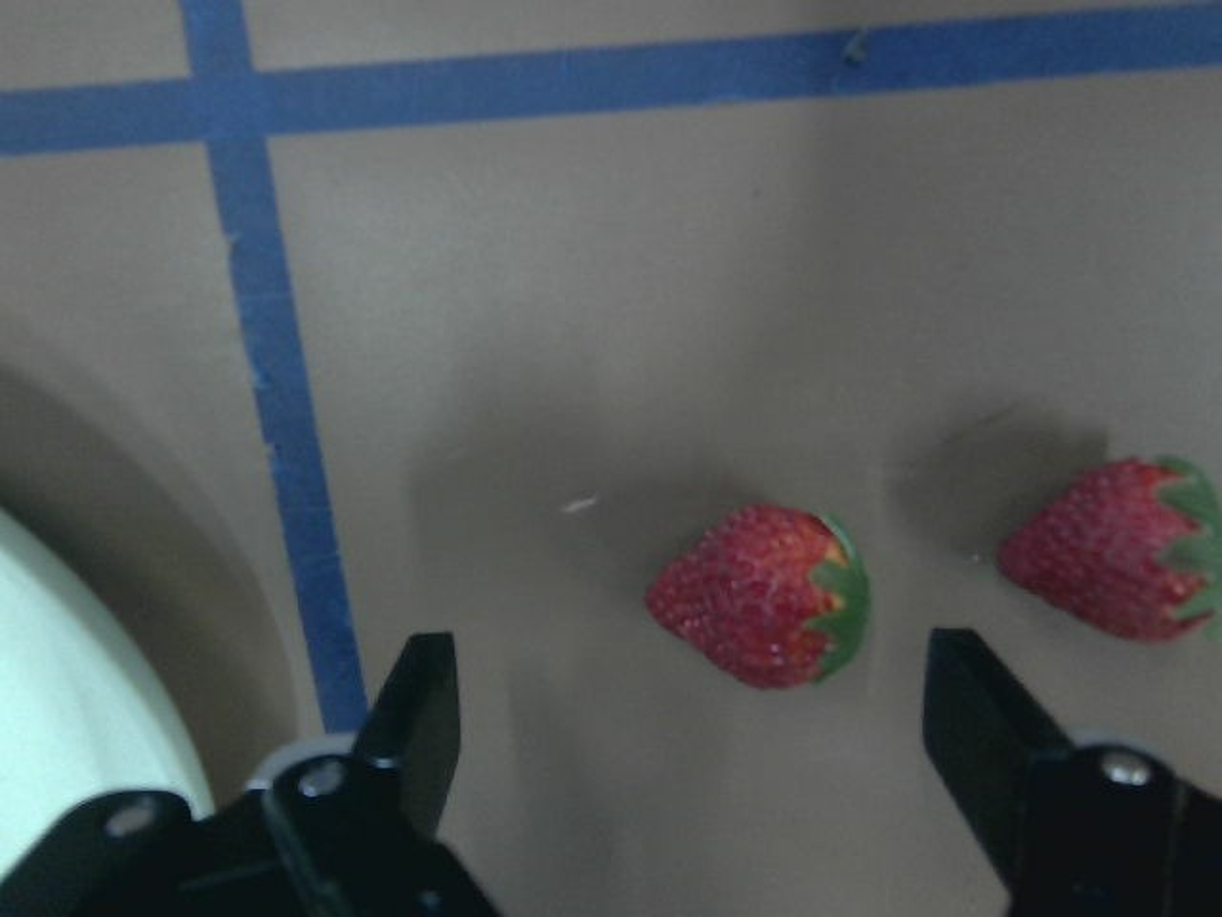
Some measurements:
Looking through the camera, the strawberry located at (770,597) is about 5.7 inches away.
The real-world width of the strawberry located at (770,597) is close to 1.2 inches.
